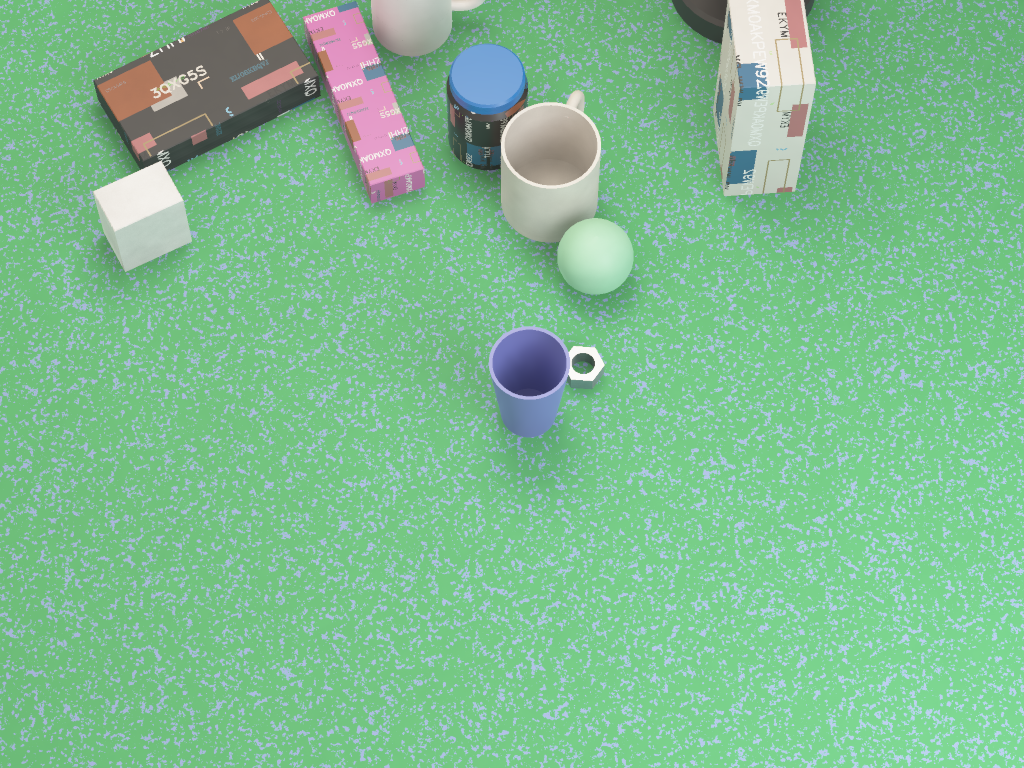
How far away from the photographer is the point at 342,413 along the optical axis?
7.615 ft

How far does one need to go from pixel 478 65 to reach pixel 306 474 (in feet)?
1.27

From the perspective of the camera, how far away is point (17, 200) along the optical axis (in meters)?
2.41

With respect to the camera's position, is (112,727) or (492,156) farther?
(492,156)

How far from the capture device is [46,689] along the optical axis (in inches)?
87.07

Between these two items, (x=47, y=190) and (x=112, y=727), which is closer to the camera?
(x=112, y=727)

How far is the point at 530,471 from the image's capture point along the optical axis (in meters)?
2.30

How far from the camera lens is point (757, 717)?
2.20 meters

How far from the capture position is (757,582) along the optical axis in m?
2.25

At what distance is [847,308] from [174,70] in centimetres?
63.9

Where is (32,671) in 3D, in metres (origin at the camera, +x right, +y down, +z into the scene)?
(-0.394, 0.236, 2.218)

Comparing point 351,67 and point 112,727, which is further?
point 351,67

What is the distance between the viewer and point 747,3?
90.07 inches

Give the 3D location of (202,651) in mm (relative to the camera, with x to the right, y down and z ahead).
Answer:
(-255, 221, 2226)

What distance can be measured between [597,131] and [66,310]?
0.49m

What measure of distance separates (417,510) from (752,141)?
431 millimetres

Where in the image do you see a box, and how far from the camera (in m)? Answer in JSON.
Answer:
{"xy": [143, 216], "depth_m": 2.319}

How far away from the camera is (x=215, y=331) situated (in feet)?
7.73
